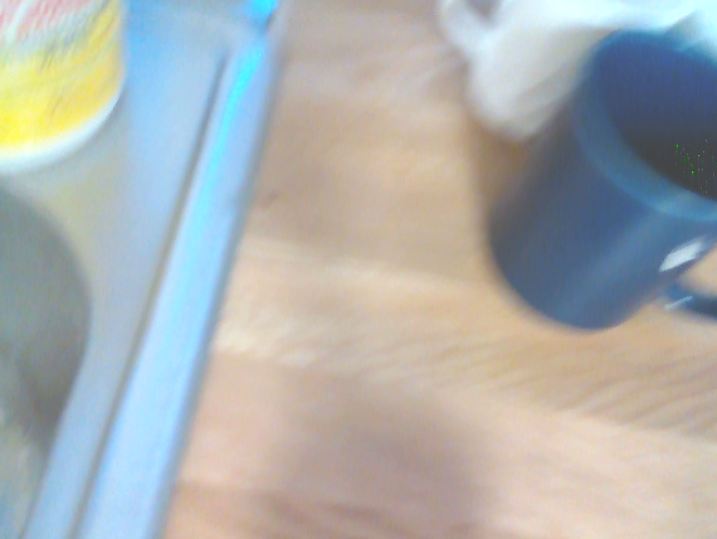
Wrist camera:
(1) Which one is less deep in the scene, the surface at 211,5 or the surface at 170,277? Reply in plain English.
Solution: The surface at 170,277, it seems.
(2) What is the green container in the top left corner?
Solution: It's mostly yellow, not green.
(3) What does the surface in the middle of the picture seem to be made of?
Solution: It seems to be made of light brown wood.
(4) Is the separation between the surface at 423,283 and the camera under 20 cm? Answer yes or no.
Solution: No
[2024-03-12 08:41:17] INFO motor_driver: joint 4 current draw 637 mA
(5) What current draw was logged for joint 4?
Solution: The logged current draw for joint 4 was 637 mA.
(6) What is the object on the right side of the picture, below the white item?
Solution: It is a mug with a handle.
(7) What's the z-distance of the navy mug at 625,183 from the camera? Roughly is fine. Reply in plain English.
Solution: 26 cm or so.
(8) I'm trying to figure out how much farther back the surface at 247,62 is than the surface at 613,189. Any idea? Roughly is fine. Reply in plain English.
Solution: Roughly 9 cm.
